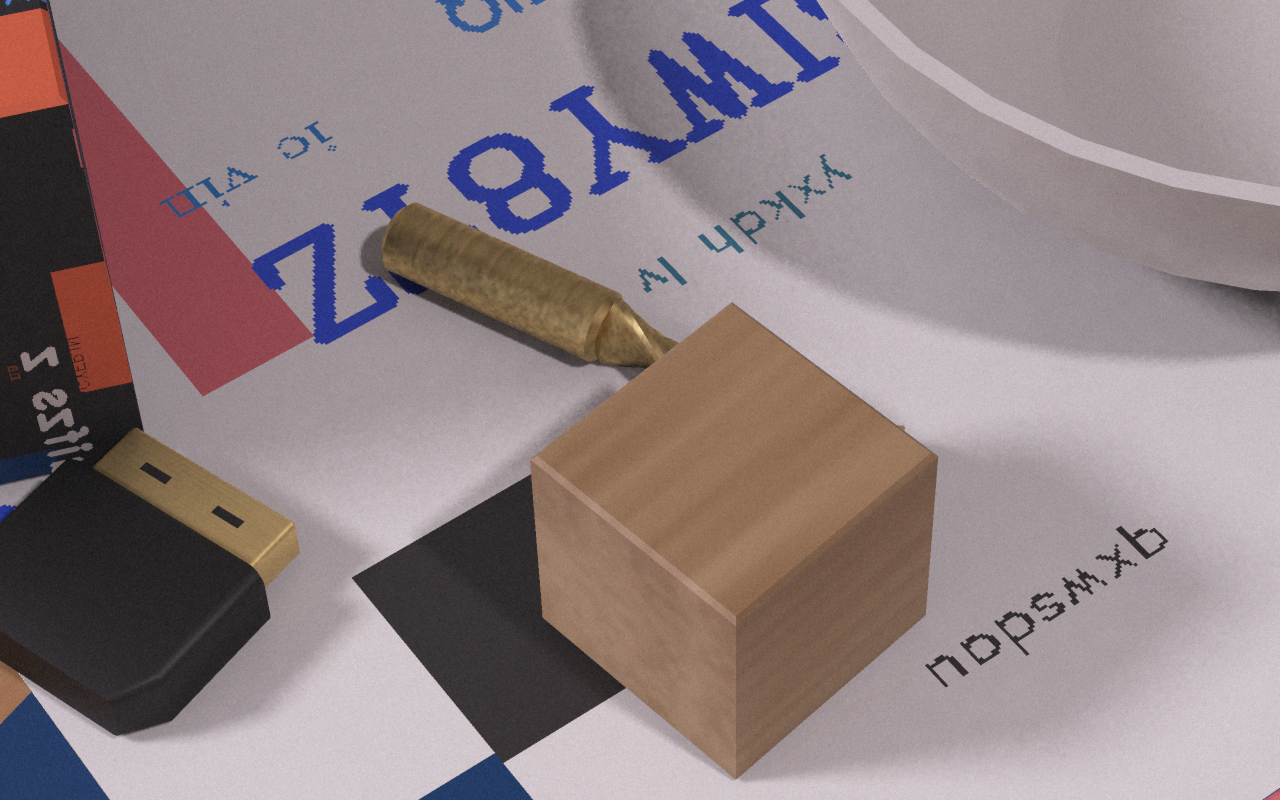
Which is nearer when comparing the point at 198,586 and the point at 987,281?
the point at 198,586

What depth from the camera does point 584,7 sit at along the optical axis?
494 mm

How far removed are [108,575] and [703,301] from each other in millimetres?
94

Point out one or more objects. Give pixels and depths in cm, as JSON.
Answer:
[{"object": "plug", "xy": [135, 581], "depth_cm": 41.6}]

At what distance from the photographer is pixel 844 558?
39.3 cm

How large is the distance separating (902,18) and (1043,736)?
111 mm

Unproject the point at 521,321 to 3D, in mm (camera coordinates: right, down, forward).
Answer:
(-16, -11, 448)

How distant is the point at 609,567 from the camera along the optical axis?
39.8cm

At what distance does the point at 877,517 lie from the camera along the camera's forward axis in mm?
393

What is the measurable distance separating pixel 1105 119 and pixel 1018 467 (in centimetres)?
6.2

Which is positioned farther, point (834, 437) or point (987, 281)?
point (987, 281)

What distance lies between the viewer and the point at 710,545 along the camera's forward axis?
0.387m

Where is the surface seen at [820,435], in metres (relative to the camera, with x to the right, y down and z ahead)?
(0.022, 0.004, 0.397)

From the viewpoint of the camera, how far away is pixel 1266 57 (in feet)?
1.569

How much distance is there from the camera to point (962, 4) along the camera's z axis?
1.572 feet

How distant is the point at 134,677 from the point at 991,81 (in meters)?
0.155

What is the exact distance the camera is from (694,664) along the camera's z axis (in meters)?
0.396
